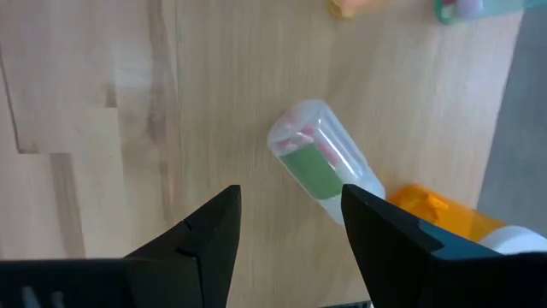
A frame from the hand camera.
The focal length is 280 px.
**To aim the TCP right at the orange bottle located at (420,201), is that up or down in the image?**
down

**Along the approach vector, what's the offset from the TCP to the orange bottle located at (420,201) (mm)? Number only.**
52

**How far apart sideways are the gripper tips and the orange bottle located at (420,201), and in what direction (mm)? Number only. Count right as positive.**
+81

